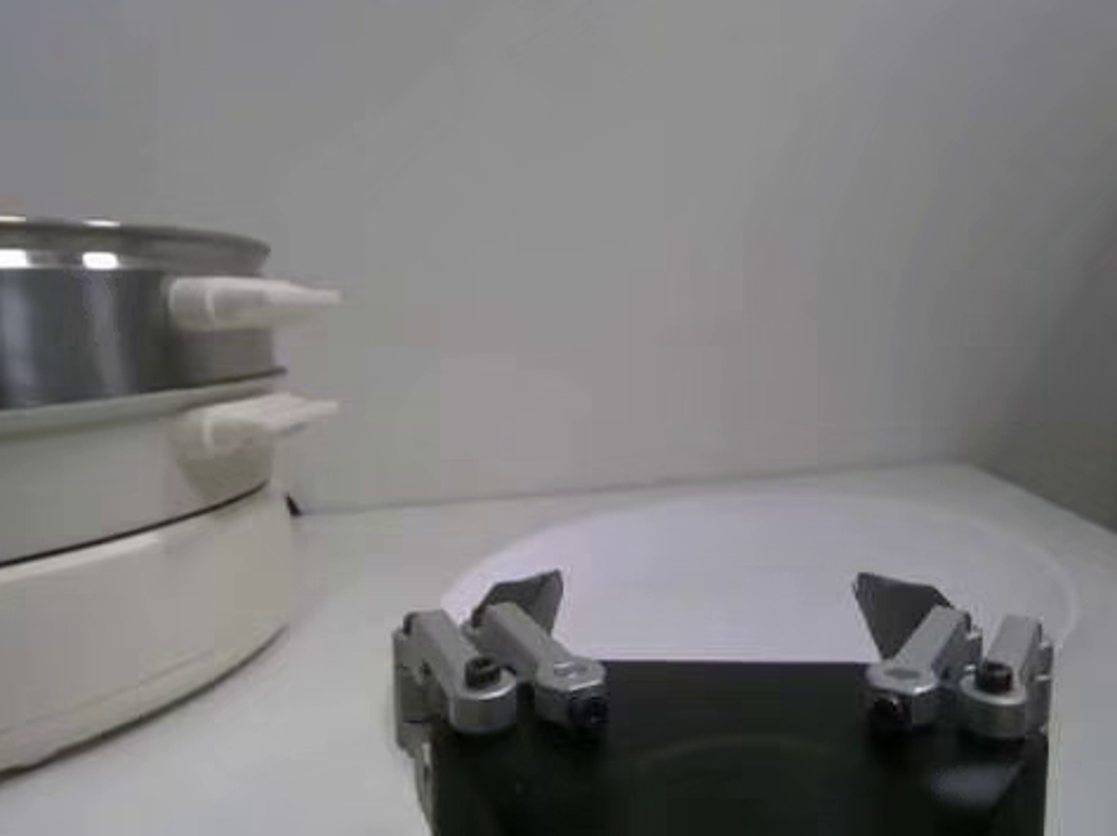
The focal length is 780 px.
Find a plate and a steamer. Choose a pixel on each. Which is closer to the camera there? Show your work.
Plate: at (762, 571), depth ≈ 47.9 cm
Steamer: at (76, 443), depth ≈ 31.6 cm
Comparison: 31.6 < 47.9
Closer to the camera: steamer
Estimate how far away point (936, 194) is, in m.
0.72
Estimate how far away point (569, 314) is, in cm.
71.4
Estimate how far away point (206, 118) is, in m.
0.68
